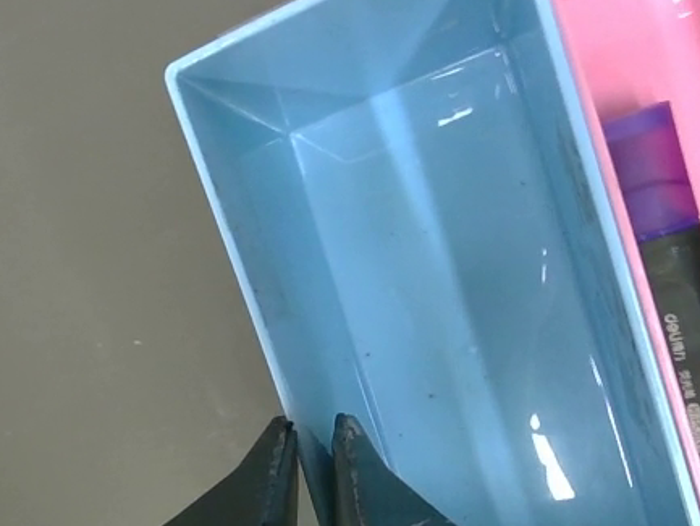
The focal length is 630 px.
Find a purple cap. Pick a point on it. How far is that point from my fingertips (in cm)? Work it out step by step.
Where the fingertips would meet: at (316, 430), depth: about 14.9 cm
Purple cap: at (655, 173), depth: about 15.7 cm
Forward = object depth - fingertip depth = 15.7 - 14.9 = 0.8 cm
Right of the fingertips: about 8.5 cm
Down from the fingertips: about -6.3 cm
Straight-line distance = sqrt(forward^2 + right^2 + down^2) = sqrt(0.8^2 + 8.5^2 + (-6.3)^2) = 10.6 cm
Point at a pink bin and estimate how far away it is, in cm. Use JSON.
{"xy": [692, 57], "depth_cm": 16.5}
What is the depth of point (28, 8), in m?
0.211
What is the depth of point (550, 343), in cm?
18.0
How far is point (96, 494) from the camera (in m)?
0.229
